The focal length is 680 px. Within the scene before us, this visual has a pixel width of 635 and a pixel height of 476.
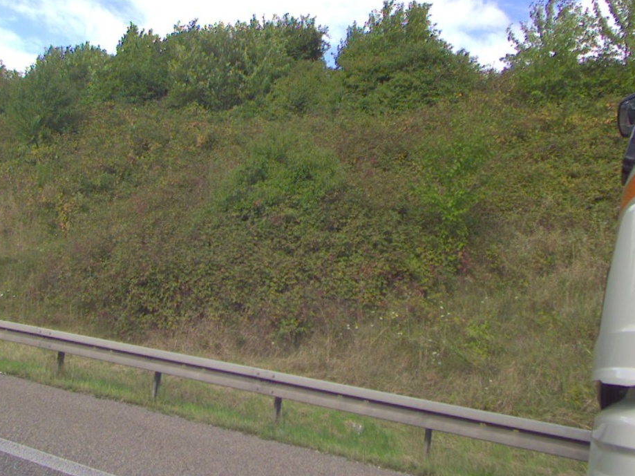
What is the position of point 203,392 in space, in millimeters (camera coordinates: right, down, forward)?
(-2004, 2604, 11703)

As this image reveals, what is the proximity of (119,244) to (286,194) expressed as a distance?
4185 millimetres

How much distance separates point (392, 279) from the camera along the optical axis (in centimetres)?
1473

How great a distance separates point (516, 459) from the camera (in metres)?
9.85

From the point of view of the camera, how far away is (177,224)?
16525 millimetres

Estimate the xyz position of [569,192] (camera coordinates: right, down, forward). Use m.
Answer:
(6.06, -1.02, 17.80)

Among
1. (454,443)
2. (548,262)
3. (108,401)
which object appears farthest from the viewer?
(548,262)

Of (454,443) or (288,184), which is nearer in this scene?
(454,443)

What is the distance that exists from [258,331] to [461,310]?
4051 millimetres

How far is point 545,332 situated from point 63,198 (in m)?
15.8

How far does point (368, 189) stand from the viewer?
15238mm

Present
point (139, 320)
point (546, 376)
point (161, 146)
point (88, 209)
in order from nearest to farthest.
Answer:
point (546, 376) → point (139, 320) → point (88, 209) → point (161, 146)

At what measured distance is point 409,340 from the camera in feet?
41.5

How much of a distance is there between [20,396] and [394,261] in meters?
8.54

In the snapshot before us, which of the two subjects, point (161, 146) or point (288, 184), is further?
point (161, 146)

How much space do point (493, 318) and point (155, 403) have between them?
22.2 feet

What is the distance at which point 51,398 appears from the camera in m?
8.28

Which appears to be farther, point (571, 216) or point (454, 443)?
point (571, 216)

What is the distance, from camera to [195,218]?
660 inches

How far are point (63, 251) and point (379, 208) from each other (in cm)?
889

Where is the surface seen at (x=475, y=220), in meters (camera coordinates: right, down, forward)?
(3.37, -0.34, 15.53)

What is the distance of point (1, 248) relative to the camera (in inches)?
776

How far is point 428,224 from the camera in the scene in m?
17.0
